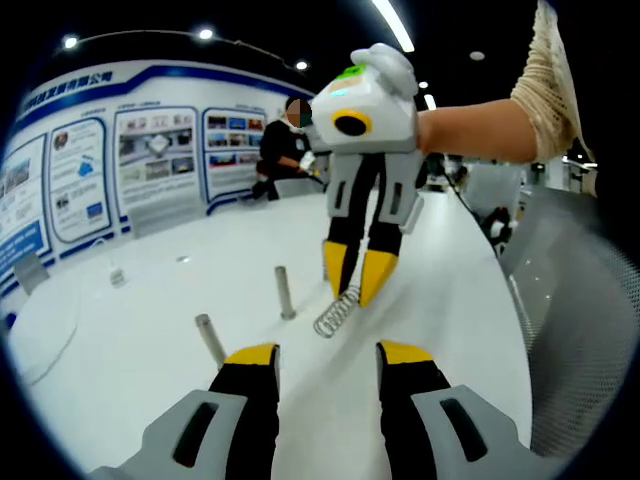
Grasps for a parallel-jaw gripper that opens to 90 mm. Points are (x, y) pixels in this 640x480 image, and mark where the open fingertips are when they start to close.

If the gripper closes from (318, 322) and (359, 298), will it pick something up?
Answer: No

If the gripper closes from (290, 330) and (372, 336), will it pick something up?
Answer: Yes

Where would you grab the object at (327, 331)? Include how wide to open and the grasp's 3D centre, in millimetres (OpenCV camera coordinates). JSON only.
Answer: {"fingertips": [[317, 347], [347, 319]], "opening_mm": 43, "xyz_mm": [8, 76, 174]}

